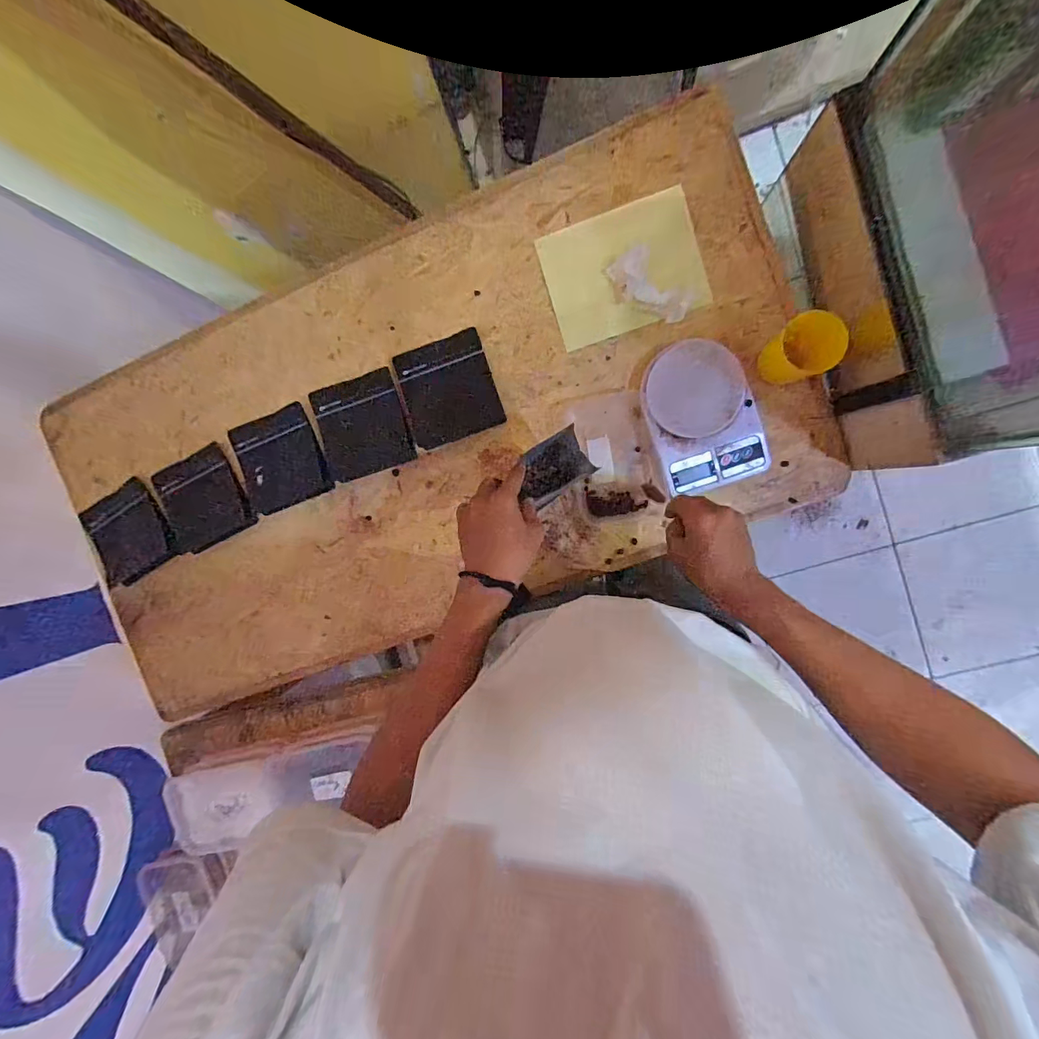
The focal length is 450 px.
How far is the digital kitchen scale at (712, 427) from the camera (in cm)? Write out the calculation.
Endpoints: (680, 340), (722, 486)
Real size ≈ 20.7 cm
Size in pixels = √((722 − 680)² + (486 − 340)²) = 152 px
Depth = focal length × real size / size in pixels = 450 × 20.7 / 152 = 61.3 cm
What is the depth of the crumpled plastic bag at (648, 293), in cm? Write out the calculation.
Endpoints: (617, 257), (678, 321)
Real size ≈ 12.1 cm
Size in pixels = √((678 − 617)² + (321 − 257)²) = 88 px
Depth = focal length × real size / size in pixels = 450 × 12.1 / 88 = 61.9 cm
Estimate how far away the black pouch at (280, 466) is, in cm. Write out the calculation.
Endpoints: (262, 417), (296, 504)
Real size ≈ 14.9 cm
Size in pixels = √((296 − 262)² + (504 − 417)²) = 93 px
Depth = focal length × real size / size in pixels = 450 × 14.9 / 93 = 72.1 cm
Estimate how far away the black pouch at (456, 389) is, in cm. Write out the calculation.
Endpoints: (429, 343), (463, 439)
Real size ≈ 15.0 cm
Size in pixels = √((463 − 429)² + (439 − 343)²) = 102 px
Depth = focal length × real size / size in pixels = 450 × 15.0 / 102 = 66.2 cm
